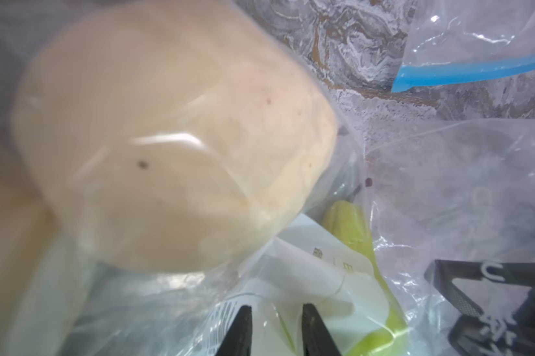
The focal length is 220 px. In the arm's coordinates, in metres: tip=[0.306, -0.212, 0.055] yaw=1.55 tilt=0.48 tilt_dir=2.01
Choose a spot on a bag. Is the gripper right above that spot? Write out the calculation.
Bag: at (450, 26)
Going straight down, the gripper lands at: (248, 261)
Offset right in the image ≈ 0.155 m
Offset up in the image ≈ 0.140 m
Image right, in the arm's axes = (cos(yaw), sin(yaw)) = (cos(1.55), sin(1.55)) = (0.021, 1.000)
Image up, in the arm's axes = (-sin(yaw), cos(yaw)) = (-1.000, 0.021)
Move = offset right × image right + offset up × image up = 0.155 × (0.021, 1.000) + 0.140 × (-1.000, 0.021) = (-0.137, 0.158) m
New position = tip + move = (0.306, -0.212) + (-0.137, 0.158) = (0.169, -0.054) m
Length of the move = √((-0.137)² + 0.158²) = 0.209 m
Lined up (within 0.02 m)? 0.209 ≥ 0.02, so no
